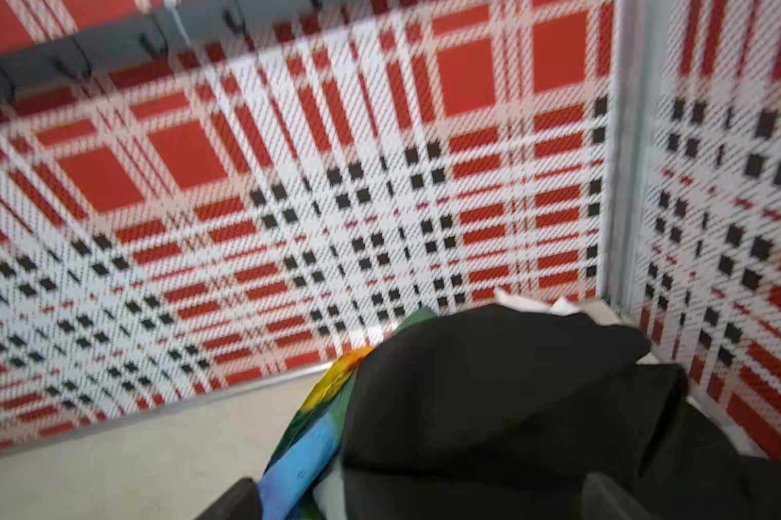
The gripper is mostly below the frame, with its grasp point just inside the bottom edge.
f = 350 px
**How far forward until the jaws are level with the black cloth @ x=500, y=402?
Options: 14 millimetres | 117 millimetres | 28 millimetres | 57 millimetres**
117 millimetres

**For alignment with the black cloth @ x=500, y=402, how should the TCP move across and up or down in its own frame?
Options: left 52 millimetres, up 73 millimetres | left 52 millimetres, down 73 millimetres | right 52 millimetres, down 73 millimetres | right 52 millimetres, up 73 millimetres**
right 52 millimetres, down 73 millimetres

